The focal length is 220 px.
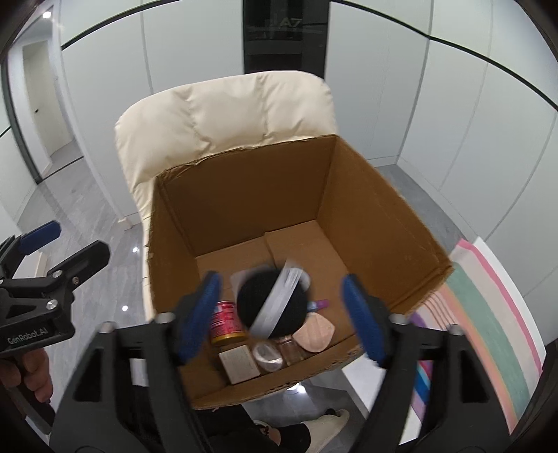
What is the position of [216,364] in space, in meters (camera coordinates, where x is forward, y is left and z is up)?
(0.247, 0.091, -0.208)

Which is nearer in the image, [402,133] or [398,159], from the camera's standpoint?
[402,133]

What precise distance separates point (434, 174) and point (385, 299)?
1.235m

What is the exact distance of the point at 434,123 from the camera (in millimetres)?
986

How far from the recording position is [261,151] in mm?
301

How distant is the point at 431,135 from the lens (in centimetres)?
104.7

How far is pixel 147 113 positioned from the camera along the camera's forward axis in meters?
0.329

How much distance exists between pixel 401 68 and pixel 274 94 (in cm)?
100.0

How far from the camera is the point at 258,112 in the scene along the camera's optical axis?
44.3 cm

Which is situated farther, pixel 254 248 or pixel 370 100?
pixel 370 100

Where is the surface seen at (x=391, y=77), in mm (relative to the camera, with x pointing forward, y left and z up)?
(889, -629, 797)

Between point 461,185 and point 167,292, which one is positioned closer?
point 167,292

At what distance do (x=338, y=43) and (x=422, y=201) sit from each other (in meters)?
1.057

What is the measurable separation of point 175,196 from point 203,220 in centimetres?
7.3

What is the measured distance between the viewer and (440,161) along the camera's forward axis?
1039mm

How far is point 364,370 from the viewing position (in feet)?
0.808

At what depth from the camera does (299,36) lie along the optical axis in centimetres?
64.2
